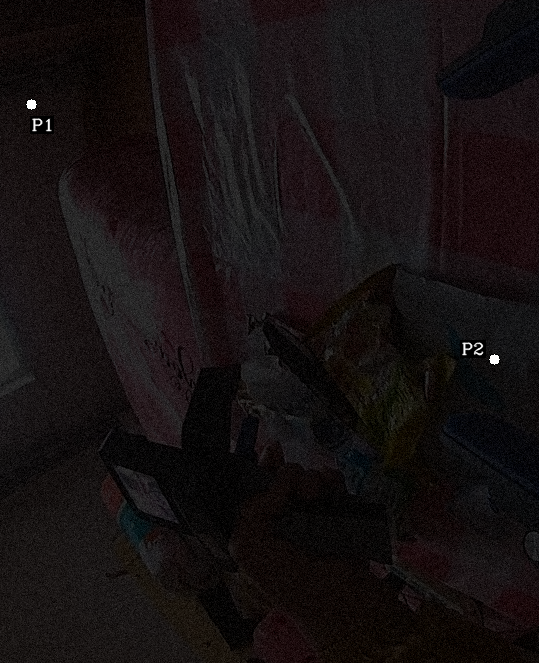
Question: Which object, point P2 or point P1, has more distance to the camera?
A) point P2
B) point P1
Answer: B

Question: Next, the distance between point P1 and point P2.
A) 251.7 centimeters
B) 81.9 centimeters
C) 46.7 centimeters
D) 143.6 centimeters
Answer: A

